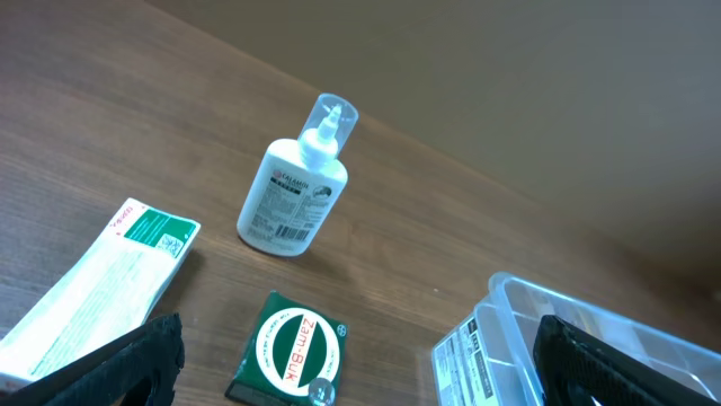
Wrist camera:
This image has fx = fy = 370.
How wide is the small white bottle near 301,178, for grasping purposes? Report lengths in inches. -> Approx. 2.4 in.
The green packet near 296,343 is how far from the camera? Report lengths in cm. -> Approx. 23.3 cm.
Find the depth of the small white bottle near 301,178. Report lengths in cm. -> Approx. 25.9 cm.
